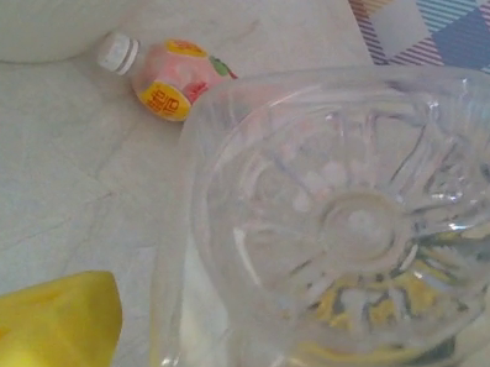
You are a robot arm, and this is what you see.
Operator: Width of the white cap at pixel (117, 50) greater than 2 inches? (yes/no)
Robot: no
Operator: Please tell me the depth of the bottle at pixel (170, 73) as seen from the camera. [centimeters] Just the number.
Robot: 37.8
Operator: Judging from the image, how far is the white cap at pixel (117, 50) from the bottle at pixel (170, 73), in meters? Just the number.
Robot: 0.043
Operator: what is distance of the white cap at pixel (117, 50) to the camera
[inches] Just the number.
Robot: 14.5
